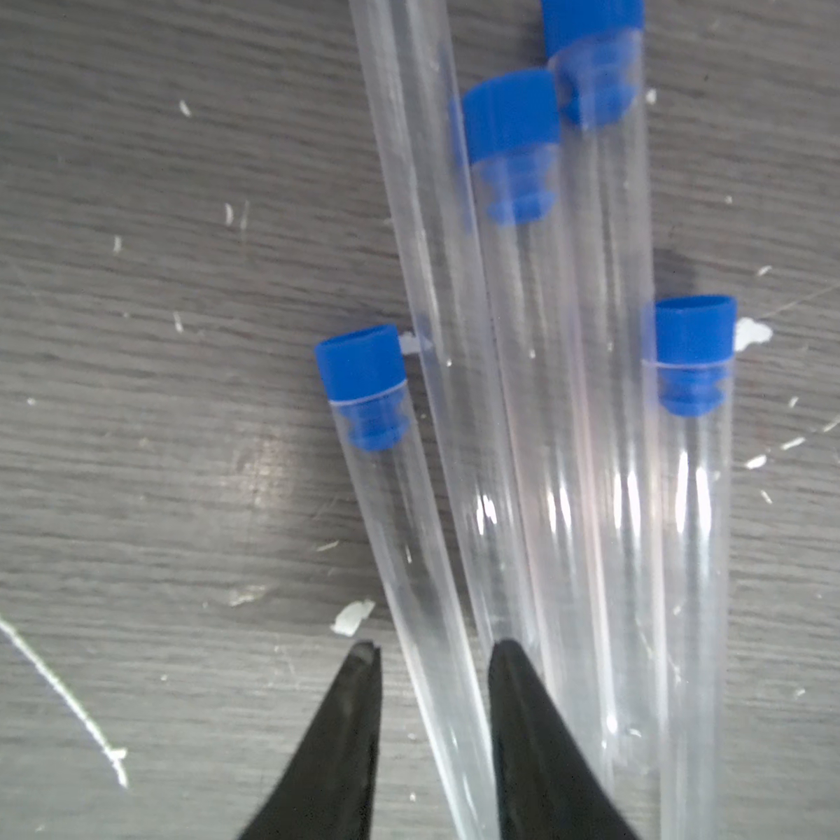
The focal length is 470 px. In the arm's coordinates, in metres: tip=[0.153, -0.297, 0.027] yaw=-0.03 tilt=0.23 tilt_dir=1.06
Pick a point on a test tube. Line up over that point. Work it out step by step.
Test tube: at (449, 687)
Spot straight below the gripper: (415, 623)
Gap right in the picture ≈ 0.009 m
Gap up in the picture ≈ -0.018 m
Picture right, in the arm's axes = (cos(yaw), sin(yaw)) = (cos(-0.03), sin(-0.03)) = (1.000, -0.030)
Picture up, in the arm's axes = (-sin(yaw), cos(yaw)) = (0.030, 1.000)
Move = gap right × picture right + gap up × picture up = 0.009 × (1.000, -0.030) + (-0.018) × (0.030, 1.000) = (0.008, -0.018) m
Target = tip + move = (0.153, -0.297) + (0.008, -0.018) = (0.161, -0.315) m
Length of the move = √(0.008² + (-0.018)²) = 0.01970 m
Already lined up (within 0.02 m)? 0.01970 < 0.02, so yes
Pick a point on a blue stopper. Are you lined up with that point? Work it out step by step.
Blue stopper: at (692, 322)
Spot straight below the gripper: (415, 623)
Gap right in the picture ≈ 0.050 m
Gap up in the picture ≈ 0.066 m
Picture right, in the arm's axes = (cos(yaw), sin(yaw)) = (cos(-0.03), sin(-0.03)) = (1.000, -0.030)
Picture up, in the arm's axes = (-sin(yaw), cos(yaw)) = (0.030, 1.000)
Move = gap right × picture right + gap up × picture up = 0.050 × (1.000, -0.030) + 0.066 × (0.030, 1.000) = (0.052, 0.065) m
Target = tip + move = (0.153, -0.297) + (0.052, 0.065) = (0.205, -0.232) m
Length of the move = √(0.052² + 0.065²) = 0.083 m
Lined up (within 0.02 m)? 0.083 ≥ 0.02, so no
